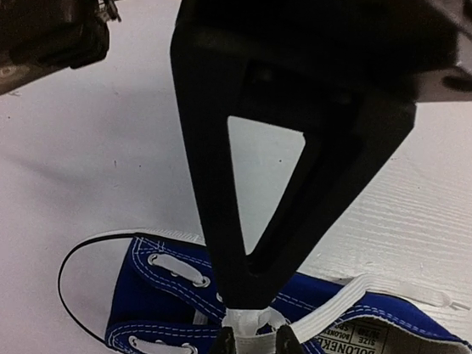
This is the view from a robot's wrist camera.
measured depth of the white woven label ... 16.1 centimetres
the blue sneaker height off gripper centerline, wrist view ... down by 7.2 centimetres
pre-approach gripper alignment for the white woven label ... right by 6.2 centimetres, down by 7.0 centimetres
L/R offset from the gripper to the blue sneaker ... right by 7.7 centimetres
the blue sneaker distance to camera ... 15.8 centimetres
